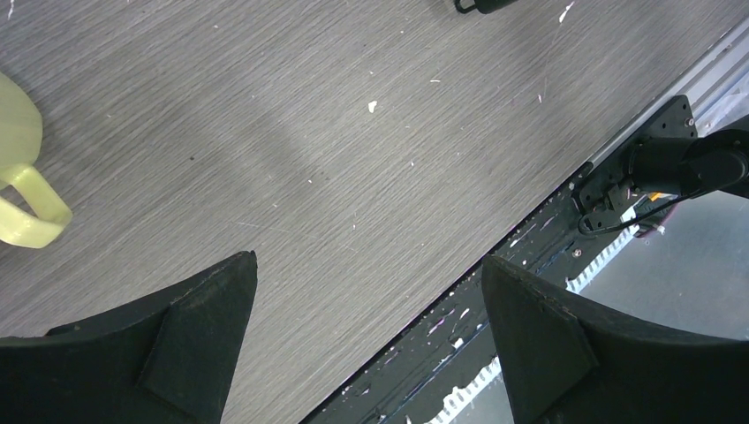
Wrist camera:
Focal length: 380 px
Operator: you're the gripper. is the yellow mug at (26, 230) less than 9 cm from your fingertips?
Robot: no
